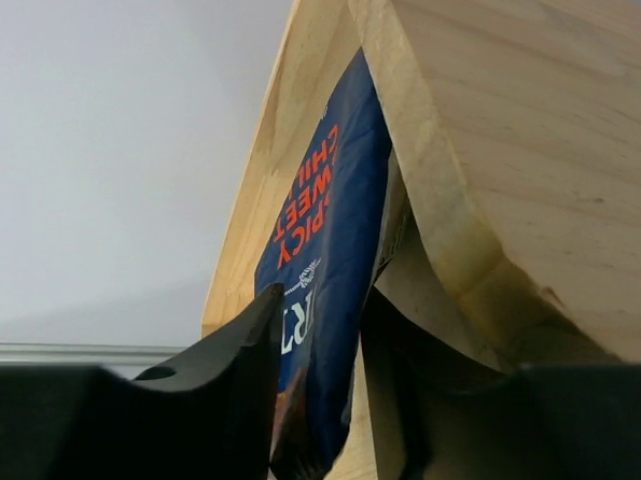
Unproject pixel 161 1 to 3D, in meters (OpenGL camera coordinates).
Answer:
(-0.121, 0.181, -0.318)

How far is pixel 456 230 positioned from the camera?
0.070 m

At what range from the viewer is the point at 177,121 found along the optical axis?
41.2 cm

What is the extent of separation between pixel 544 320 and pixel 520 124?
0.046 metres

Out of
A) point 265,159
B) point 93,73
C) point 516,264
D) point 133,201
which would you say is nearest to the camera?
point 516,264

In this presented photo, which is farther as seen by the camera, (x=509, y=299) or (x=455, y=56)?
(x=455, y=56)

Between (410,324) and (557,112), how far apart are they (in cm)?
6.2

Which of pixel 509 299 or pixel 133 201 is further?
pixel 133 201

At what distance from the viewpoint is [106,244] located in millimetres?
552

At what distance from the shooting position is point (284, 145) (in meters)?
0.254

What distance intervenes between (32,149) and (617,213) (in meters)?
0.493

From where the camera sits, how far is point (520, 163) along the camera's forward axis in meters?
0.079

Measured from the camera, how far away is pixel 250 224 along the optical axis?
313 mm

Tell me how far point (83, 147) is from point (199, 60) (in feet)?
0.539

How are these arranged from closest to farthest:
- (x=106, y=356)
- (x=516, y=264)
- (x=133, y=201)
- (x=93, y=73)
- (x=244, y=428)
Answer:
1. (x=516, y=264)
2. (x=244, y=428)
3. (x=93, y=73)
4. (x=133, y=201)
5. (x=106, y=356)

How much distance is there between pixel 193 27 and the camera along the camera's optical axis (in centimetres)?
33.6

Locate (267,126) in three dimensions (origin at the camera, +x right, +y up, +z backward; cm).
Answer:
(-3.0, 6.5, -24.3)

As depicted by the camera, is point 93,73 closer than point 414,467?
No

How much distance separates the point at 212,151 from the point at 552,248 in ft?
1.377

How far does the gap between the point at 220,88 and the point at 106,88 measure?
0.101m

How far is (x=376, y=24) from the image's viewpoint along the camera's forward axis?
107 mm

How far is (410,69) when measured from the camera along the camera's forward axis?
8.9cm

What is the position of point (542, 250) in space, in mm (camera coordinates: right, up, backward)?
(35, -2, -66)
